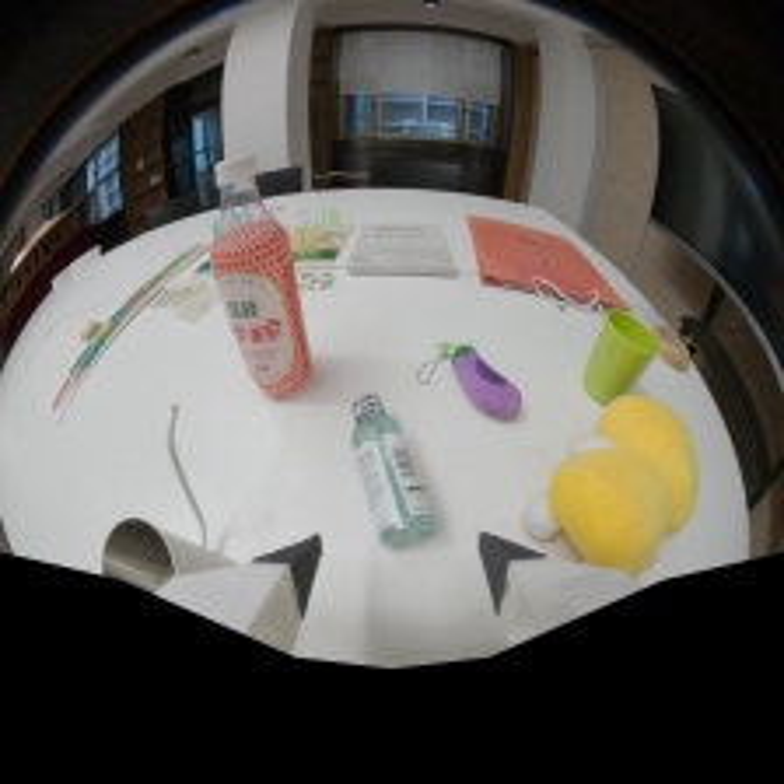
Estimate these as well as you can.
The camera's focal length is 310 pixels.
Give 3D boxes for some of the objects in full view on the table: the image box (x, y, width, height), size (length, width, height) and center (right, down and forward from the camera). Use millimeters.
1. clear green mouthwash bottle: [354, 392, 84, 158], [121, 35, 43], [-6, 55, 218] mm

